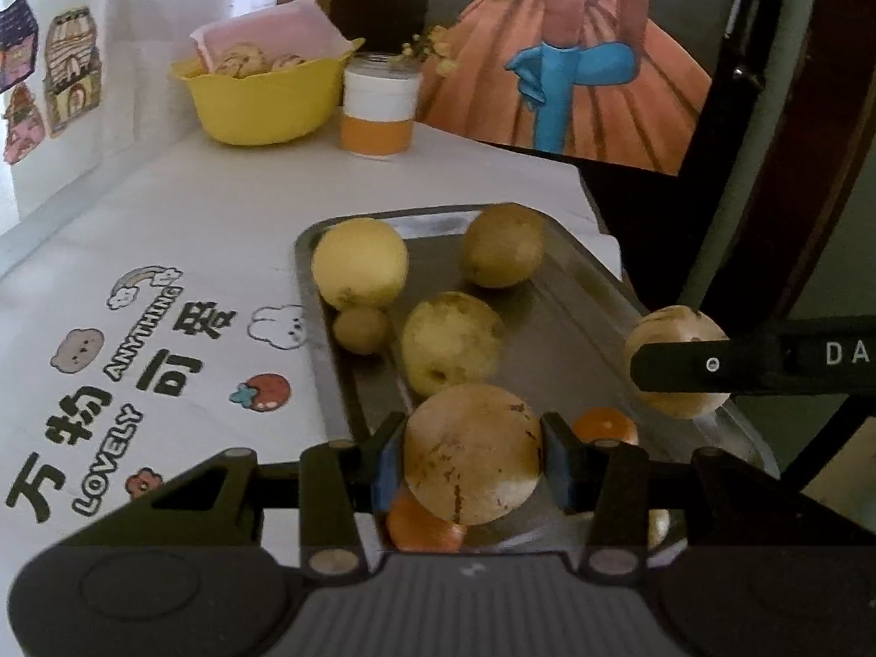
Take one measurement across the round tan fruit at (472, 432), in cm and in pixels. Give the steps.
Real span: about 4.1 cm
Endpoints: (472, 383), (472, 525)
Span in pixels = 525 - 383 = 142 px
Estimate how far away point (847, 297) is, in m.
0.577
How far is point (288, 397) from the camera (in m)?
0.221
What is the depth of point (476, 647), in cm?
4.4
